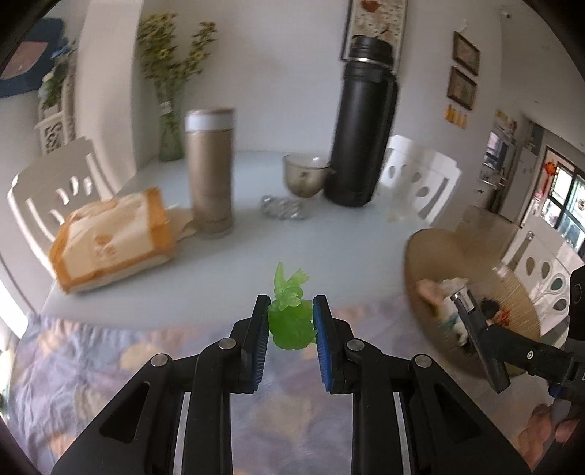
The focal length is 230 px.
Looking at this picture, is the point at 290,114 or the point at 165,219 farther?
the point at 290,114

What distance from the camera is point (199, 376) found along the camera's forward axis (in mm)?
60

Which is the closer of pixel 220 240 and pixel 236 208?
pixel 220 240

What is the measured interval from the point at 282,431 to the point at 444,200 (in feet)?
2.22

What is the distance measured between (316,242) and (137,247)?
27.2cm

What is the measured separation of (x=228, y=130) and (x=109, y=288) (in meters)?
0.27

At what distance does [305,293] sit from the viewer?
0.912ft

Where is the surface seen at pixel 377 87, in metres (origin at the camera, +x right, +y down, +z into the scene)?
(0.167, -0.298, 0.330)

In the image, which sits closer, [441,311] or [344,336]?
[344,336]

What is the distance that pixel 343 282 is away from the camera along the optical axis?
0.30 meters

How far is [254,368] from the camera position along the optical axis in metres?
0.07

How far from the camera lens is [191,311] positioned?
0.762ft

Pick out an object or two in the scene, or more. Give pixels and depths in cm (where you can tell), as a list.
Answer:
- golden bowl (424, 256): 29.8 cm
- white table (255, 237): 36.4 cm
- patterned cloth (109, 365)
- translucent green figurine (291, 317): 10.8 cm

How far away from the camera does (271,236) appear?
0.37 meters

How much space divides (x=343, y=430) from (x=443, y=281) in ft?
0.89

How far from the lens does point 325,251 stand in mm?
357

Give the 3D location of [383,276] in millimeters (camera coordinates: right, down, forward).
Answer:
(143, 50, 321)

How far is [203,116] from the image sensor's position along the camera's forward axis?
24.1 centimetres
